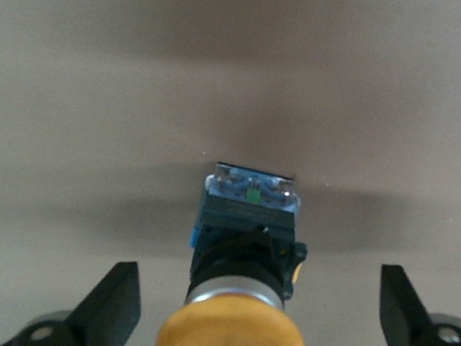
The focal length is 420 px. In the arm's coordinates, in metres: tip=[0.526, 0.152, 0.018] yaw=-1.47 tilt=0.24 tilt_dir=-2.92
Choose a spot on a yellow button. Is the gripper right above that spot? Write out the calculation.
Yellow button: pixel (233, 344)
Where the gripper would land: (265, 240)
Gap right in the image: about -0.005 m
Gap up in the image: about 0.027 m (as if seen from straight overhead; perspective puts the point's pixel below the landing spot)
Image right, in the arm's axes = (cos(yaw), sin(yaw)) = (cos(-1.47), sin(-1.47)) = (0.101, -0.995)
Image up, in the arm's axes = (-sin(yaw), cos(yaw)) = (0.995, 0.101)
Move = gap right * image right + gap up * image up = -0.005 * (0.101, -0.995) + 0.027 * (0.995, 0.101) = (0.026, 0.008) m
Target = tip + move = (0.526, 0.152) + (0.026, 0.008) = (0.552, 0.160) m
Distance to move = sqrt(0.026^2 + 0.008^2) = 0.027 m
Lined up (within 0.02 m)? 0.027 >= 0.02, so no
